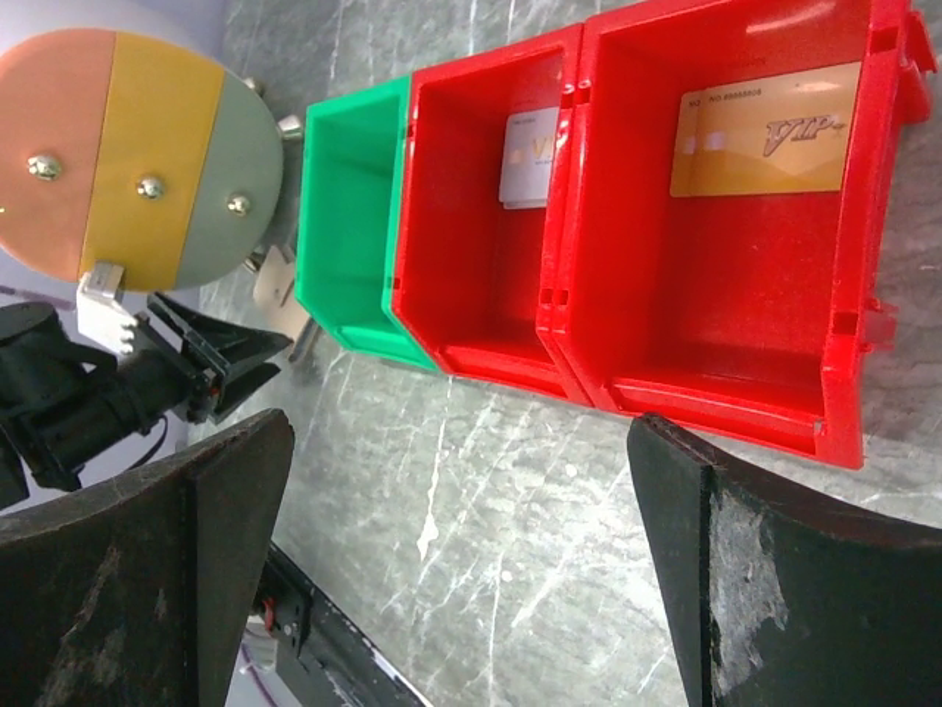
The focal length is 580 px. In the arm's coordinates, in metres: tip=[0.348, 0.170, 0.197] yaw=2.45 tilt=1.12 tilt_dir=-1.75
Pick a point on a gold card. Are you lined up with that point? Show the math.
Gold card: at (763, 136)
Where the gripper would land, going straight down: (708, 393)
Offset right in the picture ≈ 0.011 m
Offset up in the picture ≈ 0.120 m
Picture right, in the arm's axes = (cos(yaw), sin(yaw)) = (cos(2.45), sin(2.45)) = (-0.770, 0.638)
Picture up, in the arm's axes = (-sin(yaw), cos(yaw)) = (-0.638, -0.770)
Move = offset right · picture right + offset up · picture up = 0.011 · (-0.770, 0.638) + 0.120 · (-0.638, -0.770) = (-0.085, -0.085) m
New position = tip + move = (0.348, 0.170) + (-0.085, -0.085) = (0.263, 0.085) m
Length of the move = √((-0.085)² + (-0.085)²) = 0.120 m
Lined up (within 0.02 m)? 0.120 ≥ 0.02, so no
